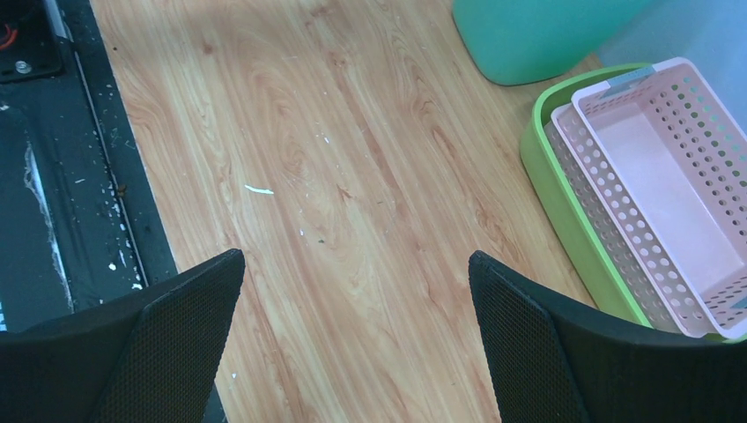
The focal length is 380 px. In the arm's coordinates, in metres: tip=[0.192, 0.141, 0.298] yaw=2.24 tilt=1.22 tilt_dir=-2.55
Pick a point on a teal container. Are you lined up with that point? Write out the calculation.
Teal container: pixel (530, 37)
Where the gripper would land, going straight down: (307, 315)
Gap right in the image ≈ 0.247 m
Gap up in the image ≈ 0.332 m
Image right, in the arm's axes = (cos(yaw), sin(yaw)) = (cos(2.24), sin(2.24)) = (-0.620, 0.784)
Image up, in the arm's axes = (-sin(yaw), cos(yaw)) = (-0.784, -0.620)
Move = gap right × image right + gap up × image up = 0.247 × (-0.620, 0.784) + 0.332 × (-0.784, -0.620) = (-0.413, -0.012) m
Target = tip + move = (0.192, 0.141) + (-0.413, -0.012) = (-0.221, 0.129) m
Length of the move = √((-0.413)² + (-0.012)²) = 0.413 m
Lined up (within 0.02 m)? 0.413 ≥ 0.02, so no
